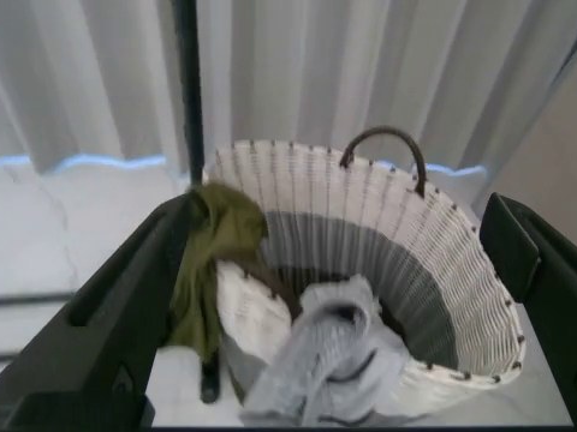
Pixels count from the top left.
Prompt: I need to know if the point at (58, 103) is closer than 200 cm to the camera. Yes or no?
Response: Yes

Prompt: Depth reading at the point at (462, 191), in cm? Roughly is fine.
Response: 139

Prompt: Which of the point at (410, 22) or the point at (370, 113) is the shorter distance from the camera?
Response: point at (410, 22)

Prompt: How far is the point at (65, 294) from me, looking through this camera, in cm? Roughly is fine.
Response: 94

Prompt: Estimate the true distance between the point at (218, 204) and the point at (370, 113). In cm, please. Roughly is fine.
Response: 92

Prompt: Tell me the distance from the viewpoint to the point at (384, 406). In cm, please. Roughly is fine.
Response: 45

